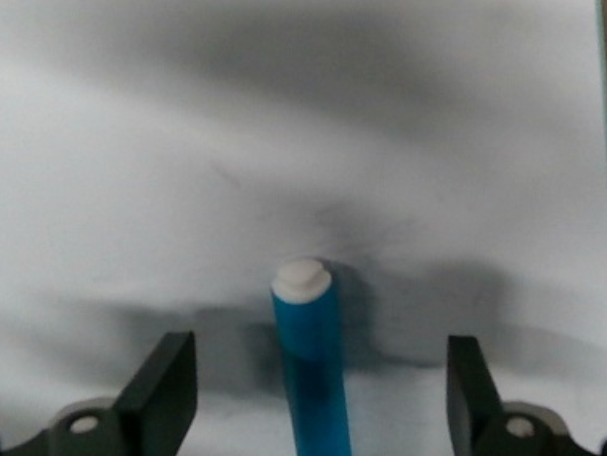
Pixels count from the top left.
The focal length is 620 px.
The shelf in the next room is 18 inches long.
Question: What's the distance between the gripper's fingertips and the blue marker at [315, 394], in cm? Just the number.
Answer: 0.8

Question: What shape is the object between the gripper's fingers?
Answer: A long, thin cylinder

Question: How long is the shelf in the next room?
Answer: The shelf in the next room is 18 inches long.

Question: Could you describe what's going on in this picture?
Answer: A slim blue object with a white end sits between two dark gripper fingers that reach in from the bottom of the view. Behind it is a pale, mostly plain surface with soft grey shadows across it.

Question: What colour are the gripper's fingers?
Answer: Black or very dark grey

